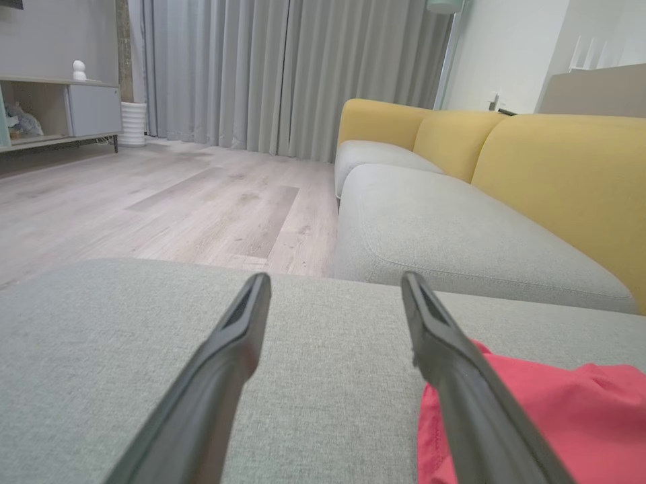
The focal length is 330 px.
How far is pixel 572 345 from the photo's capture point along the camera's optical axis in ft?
1.033

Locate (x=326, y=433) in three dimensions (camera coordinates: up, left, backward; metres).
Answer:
(-0.119, -0.002, -0.197)

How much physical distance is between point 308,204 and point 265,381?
1.827 meters

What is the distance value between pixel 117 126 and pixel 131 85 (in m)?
0.561

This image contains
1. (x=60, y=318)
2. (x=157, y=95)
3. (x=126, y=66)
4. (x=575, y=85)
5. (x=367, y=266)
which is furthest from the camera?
(x=157, y=95)

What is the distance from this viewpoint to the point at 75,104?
207.6cm

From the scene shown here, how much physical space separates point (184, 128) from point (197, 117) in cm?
18.3

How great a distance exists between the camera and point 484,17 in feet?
8.006

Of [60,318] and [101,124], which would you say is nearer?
[60,318]

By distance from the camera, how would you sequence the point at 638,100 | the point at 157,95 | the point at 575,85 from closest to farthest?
1. the point at 638,100
2. the point at 575,85
3. the point at 157,95

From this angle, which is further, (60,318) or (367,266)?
(367,266)

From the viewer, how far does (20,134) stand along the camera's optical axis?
1.904 meters

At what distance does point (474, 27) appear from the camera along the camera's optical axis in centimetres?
258.4

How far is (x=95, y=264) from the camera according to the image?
395 mm

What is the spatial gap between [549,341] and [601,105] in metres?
1.410

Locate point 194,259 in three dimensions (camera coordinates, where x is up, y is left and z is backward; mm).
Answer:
(-64, 451, -1172)

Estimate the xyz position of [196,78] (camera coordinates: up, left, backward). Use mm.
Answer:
(1628, 1256, -3358)

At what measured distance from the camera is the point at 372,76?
3333 millimetres

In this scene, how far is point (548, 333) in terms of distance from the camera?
1.096 ft

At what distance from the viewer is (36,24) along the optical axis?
209.6 cm

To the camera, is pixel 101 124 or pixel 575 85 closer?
pixel 575 85

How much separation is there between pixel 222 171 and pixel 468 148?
170.2 centimetres

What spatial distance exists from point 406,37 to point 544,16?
1780mm
